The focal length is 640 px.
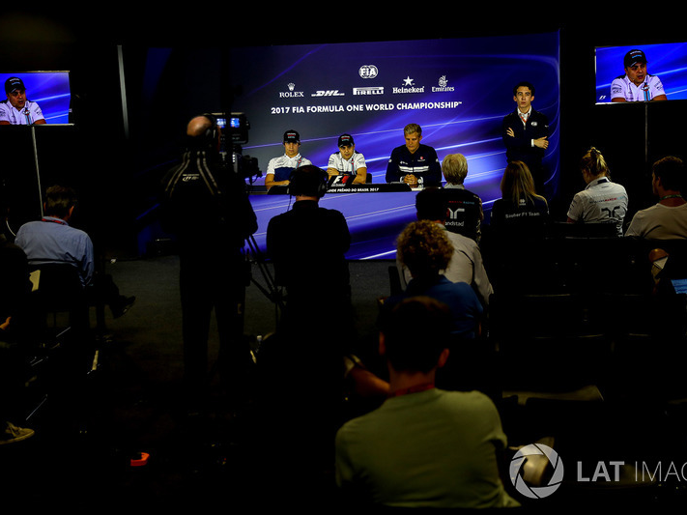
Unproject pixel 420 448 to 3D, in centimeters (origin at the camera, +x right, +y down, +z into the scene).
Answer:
(18, 44, 149)

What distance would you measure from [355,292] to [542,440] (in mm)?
4389

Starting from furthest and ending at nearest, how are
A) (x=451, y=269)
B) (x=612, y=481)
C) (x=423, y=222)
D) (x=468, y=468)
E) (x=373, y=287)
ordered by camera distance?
(x=373, y=287), (x=451, y=269), (x=423, y=222), (x=612, y=481), (x=468, y=468)

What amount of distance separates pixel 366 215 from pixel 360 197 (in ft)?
0.81

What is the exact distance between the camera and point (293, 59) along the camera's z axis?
864 centimetres

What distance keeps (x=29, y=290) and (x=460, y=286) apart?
2.20m

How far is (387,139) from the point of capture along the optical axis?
8.65 m

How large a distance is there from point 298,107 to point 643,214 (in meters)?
5.46

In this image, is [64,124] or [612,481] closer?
[612,481]

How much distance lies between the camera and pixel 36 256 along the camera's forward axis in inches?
164

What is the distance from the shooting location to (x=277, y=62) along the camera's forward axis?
8670 mm

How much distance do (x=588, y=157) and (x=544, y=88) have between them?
3395mm

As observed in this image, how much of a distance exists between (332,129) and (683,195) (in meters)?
5.11

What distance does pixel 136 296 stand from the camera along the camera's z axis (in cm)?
669

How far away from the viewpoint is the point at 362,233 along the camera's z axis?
8.00 meters

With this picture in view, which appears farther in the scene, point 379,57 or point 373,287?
point 379,57

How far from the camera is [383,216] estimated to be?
787 centimetres

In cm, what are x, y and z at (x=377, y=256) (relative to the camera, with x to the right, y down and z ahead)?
(43, -1, 818)

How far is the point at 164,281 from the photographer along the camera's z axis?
7.37 meters

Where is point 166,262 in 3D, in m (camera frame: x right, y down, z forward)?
(-2.34, 0.06, 8.61)

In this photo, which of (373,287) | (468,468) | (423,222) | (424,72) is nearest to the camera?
(468,468)

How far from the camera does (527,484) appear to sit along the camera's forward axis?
76.9 inches

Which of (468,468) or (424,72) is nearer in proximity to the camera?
(468,468)
